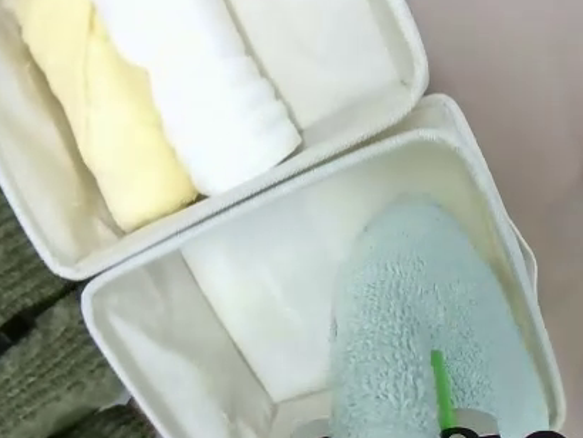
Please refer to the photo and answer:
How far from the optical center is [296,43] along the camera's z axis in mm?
378

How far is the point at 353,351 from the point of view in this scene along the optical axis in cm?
12.6

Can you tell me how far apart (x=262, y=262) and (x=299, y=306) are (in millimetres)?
50

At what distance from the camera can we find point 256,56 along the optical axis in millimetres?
389

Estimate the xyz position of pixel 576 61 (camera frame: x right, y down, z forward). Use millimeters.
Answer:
(209, -120, 332)

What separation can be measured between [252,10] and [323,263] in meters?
0.213

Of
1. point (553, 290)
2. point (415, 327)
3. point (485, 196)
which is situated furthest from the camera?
point (553, 290)

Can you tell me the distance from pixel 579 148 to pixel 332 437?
1.112 feet

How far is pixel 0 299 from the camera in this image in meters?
0.386

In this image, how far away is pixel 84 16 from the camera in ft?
1.133

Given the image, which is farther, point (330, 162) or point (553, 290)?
point (553, 290)

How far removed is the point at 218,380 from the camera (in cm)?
42.5

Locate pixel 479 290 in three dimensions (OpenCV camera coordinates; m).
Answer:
(0.079, 0.030, 0.206)

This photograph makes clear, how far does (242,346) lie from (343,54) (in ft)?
0.899

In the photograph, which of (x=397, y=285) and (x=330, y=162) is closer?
(x=397, y=285)

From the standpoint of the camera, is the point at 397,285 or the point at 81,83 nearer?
the point at 397,285

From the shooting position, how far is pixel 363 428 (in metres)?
0.101

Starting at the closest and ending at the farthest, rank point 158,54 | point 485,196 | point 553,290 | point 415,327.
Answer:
point 415,327 < point 485,196 < point 158,54 < point 553,290

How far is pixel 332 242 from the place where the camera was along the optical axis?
422 mm

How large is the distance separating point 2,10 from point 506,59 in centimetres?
38.4

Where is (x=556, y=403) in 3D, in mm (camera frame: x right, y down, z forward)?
(161, 112, 272)

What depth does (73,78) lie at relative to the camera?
36.1cm

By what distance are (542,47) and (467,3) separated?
6.5 centimetres
